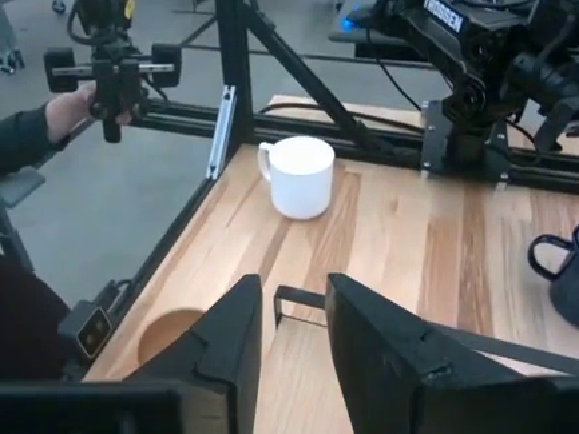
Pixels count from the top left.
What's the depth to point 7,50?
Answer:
299.0 centimetres
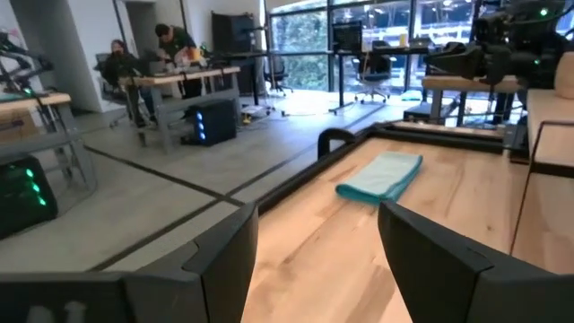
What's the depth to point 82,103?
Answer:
534.2 centimetres
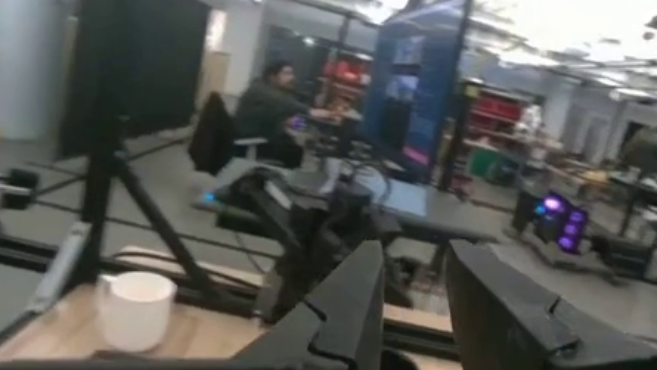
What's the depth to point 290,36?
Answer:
507.7 centimetres
